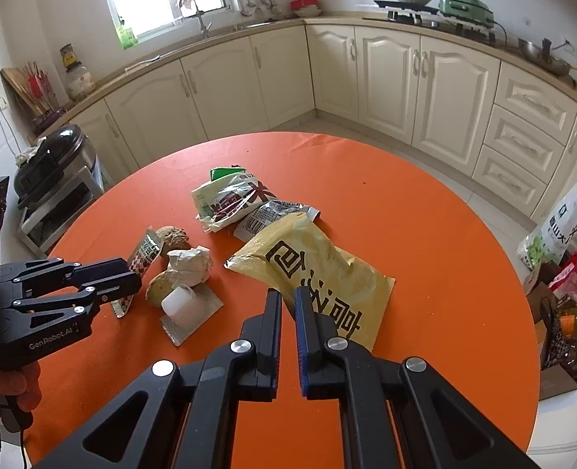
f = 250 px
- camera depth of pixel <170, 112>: 1178 millimetres
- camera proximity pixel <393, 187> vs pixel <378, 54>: Pixel <393, 187>
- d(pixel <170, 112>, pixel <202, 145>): 1108 millimetres
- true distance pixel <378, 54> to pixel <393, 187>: 1347 millimetres
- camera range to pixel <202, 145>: 360 millimetres
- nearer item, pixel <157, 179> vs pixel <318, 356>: Pixel <318, 356>
